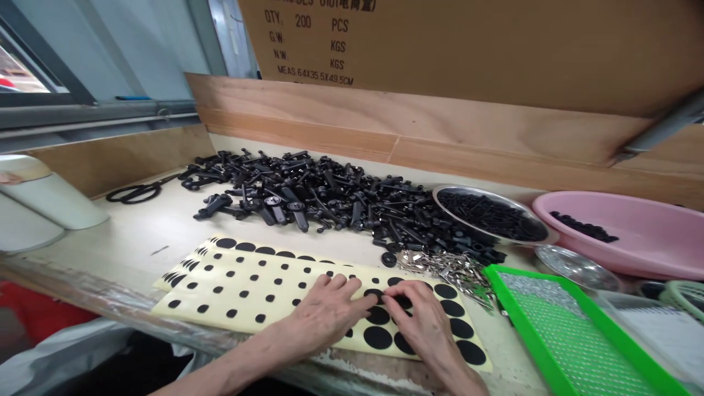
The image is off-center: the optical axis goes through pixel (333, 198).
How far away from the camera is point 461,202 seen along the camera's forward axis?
54.7cm

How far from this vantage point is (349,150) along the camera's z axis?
0.580 meters

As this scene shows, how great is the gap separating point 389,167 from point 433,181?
0.506ft

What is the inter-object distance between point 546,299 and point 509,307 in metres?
0.102

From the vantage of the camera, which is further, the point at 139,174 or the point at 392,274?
the point at 139,174

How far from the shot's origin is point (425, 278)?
0.338 m

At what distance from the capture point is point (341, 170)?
1.958 feet

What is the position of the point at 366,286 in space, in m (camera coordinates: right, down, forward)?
(0.059, 0.207, 0.304)

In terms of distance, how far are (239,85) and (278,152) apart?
0.872 feet

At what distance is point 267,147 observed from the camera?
2.139 ft

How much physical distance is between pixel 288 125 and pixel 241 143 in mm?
232

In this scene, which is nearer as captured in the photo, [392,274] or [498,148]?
[392,274]

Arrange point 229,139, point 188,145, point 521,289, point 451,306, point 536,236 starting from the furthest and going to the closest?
point 229,139 > point 188,145 > point 536,236 > point 521,289 > point 451,306

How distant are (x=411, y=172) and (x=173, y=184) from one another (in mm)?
750

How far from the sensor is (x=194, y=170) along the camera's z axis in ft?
1.935

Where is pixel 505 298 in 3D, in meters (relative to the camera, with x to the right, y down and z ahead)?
(0.302, 0.233, 0.301)

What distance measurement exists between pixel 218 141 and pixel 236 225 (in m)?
0.527

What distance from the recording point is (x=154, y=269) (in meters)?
0.301

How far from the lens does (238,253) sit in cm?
33.4

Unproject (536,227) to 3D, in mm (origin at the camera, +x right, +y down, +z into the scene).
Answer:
(524, 103, 442)

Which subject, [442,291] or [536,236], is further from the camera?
[536,236]

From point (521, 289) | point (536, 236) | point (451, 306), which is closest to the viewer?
point (451, 306)

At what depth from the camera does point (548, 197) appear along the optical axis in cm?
50.2
